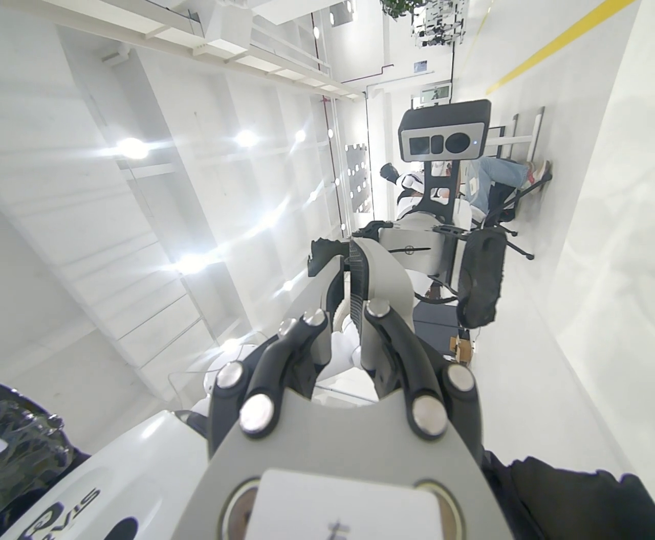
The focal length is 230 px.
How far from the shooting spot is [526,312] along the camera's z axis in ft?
6.91

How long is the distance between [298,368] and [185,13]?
5.47m

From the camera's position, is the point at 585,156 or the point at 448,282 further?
the point at 585,156

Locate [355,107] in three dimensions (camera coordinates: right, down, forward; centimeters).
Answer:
(23.2, -415.3, 647.7)

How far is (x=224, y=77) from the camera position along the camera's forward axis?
12.829ft

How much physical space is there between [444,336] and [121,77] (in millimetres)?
6248

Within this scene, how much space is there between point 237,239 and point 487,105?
4606mm

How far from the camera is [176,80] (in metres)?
3.34

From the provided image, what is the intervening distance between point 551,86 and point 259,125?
445.3 centimetres

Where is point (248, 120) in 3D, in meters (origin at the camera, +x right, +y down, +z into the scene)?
(-1.855, -2.486, 4.288)

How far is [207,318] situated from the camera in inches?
160.73

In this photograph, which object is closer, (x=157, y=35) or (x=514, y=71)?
(x=514, y=71)

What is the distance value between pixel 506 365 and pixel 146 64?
5.80 meters

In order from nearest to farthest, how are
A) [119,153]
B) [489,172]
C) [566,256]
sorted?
[566,256] → [489,172] → [119,153]

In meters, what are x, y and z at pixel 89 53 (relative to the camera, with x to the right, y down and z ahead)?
(-3.206, -2.476, 2.800)

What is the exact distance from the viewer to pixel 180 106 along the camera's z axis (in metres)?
3.41

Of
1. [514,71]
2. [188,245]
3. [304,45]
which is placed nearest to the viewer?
[514,71]

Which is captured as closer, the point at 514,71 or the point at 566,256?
the point at 566,256

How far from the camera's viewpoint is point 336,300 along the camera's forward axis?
0.11m

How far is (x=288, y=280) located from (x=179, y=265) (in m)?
2.25

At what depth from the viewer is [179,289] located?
3.70 metres

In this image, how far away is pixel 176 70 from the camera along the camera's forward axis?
3.34m

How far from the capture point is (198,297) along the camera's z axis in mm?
3938
